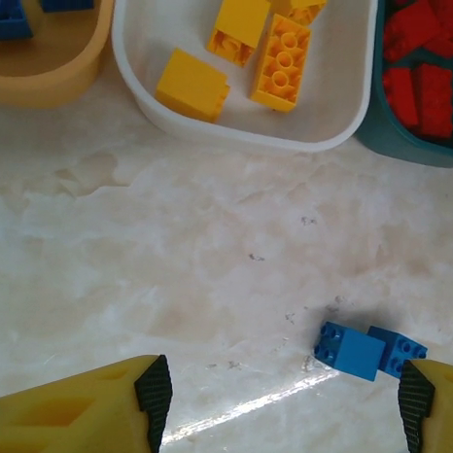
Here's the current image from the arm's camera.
how far left right up down to get on the red lego at (x=412, y=26)
A rough figure will do. Answer in a sentence.

To line the gripper up with the red lego at (x=412, y=26), it should move 11 cm right and 9 cm up.

Are the gripper fingertips closer than 58 cm to the white bowl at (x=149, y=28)? Write 1 for yes and 0 for no.

1

What is the distance that the fingertips are from the blue brick at (x=345, y=349)? A rough figure will do. Answer in a sentence.

From the fingertips, the distance to the blue brick at (x=345, y=349) comes to 20 cm.

How far does the arm still need to advance before the fingertips are even with the red lego at (x=412, y=26)? A rough figure will do. Answer in a sentence.

In the gripper's forward direction, the gap from the tips to the red lego at (x=412, y=26) measures 30 cm.

